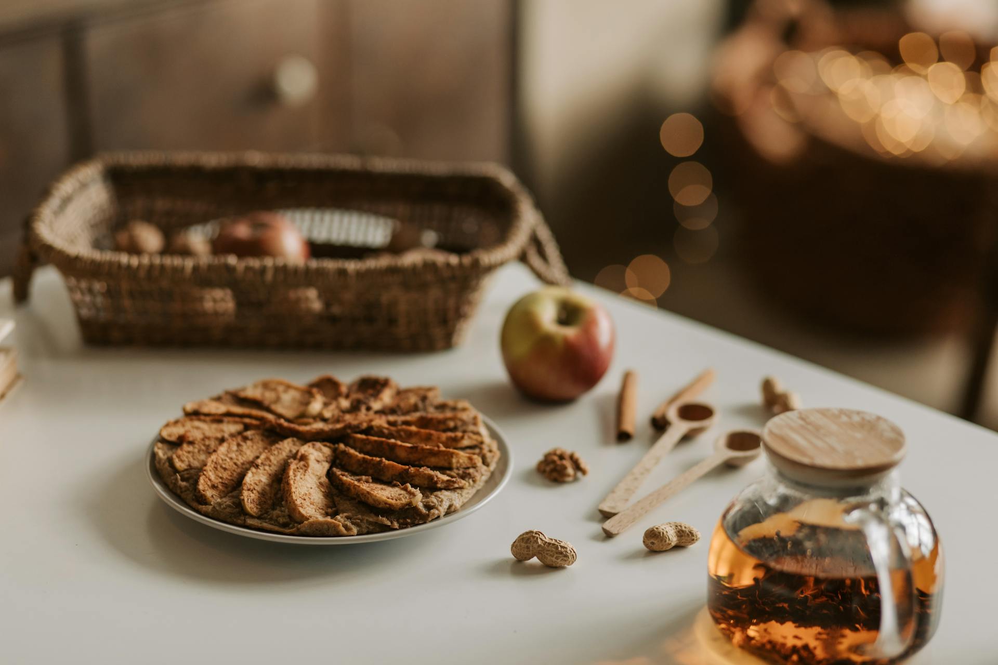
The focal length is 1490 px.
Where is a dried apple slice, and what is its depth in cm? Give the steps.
Position in the image: (393, 470)
Edges: (337, 456), (466, 486)
Span in pixels = √((466 - 337)² + (486 - 456)²) = 132 px
Real span ≈ 8.0 cm
Distance = focal length · real span / span in pixels = 1490 · 8.0 / 132 = 90.3 cm
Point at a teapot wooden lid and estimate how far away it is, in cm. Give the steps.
Position in the image: (832, 444)
Edges: (762, 442), (904, 448)
Span in pixels = √((904 - 762)² + (448 - 442)²) = 142 px
Real span ≈ 7.5 cm
Distance = focal length · real span / span in pixels = 1490 · 7.5 / 142 = 78.7 cm
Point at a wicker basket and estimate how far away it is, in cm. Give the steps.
Position in the image: (281, 284)
Edges: (22, 248), (557, 248)
Span in pixels = 557 - 22 = 535 px
Real span ≈ 40.7 cm
Distance = focal length · real span / span in pixels = 1490 · 40.7 / 535 = 113.4 cm
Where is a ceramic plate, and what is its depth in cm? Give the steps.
Position in the image: (346, 540)
Edges: (170, 506), (508, 480)
Span in pixels = √((508 - 170)² + (506 - 480)²) = 339 px
Real span ≈ 20.6 cm
Distance = focal length · real span / span in pixels = 1490 · 20.6 / 339 = 90.5 cm
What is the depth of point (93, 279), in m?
1.081
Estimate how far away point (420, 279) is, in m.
1.084
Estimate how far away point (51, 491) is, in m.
0.939
